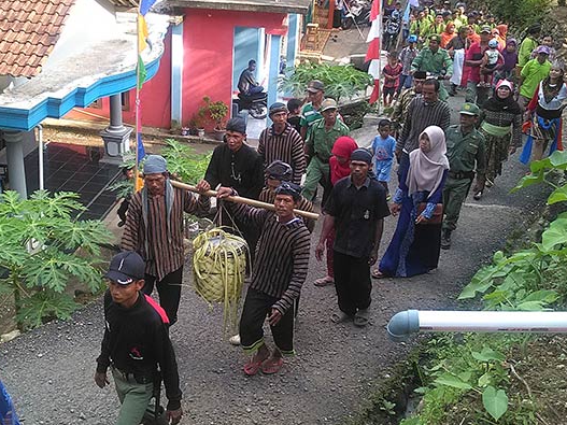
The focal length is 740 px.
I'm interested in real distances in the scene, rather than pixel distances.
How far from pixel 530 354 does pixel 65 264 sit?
3.73m

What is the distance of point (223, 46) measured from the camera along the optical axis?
15587 mm

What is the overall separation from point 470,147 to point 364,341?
237 centimetres

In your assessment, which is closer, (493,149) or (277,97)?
(493,149)

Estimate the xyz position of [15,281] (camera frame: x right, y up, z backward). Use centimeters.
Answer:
(-234, -60, -628)

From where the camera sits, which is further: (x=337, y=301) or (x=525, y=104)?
(x=525, y=104)

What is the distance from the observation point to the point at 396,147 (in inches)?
318

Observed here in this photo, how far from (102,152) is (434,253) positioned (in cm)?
817

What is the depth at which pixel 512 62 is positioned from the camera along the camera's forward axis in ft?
40.6

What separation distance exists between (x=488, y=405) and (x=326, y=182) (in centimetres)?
382

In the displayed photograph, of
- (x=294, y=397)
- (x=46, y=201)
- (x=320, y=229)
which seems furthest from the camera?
(x=320, y=229)

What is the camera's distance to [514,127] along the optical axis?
897 centimetres

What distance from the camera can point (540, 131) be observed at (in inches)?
373

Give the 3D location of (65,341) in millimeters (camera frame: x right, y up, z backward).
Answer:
(-1845, -1093, -6123)

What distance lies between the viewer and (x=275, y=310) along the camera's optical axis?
16.8 ft

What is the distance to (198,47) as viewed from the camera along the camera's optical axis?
1571cm

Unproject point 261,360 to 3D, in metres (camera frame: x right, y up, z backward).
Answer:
(-0.17, -1.13, -5.64)

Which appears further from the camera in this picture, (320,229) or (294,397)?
(320,229)

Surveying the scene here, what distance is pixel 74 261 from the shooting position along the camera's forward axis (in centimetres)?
628

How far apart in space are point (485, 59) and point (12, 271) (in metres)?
8.37

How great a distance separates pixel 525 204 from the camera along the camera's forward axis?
9053 mm

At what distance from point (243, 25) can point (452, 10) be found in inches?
330

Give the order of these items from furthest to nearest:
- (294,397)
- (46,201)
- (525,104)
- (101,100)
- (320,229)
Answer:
1. (101,100)
2. (525,104)
3. (320,229)
4. (46,201)
5. (294,397)
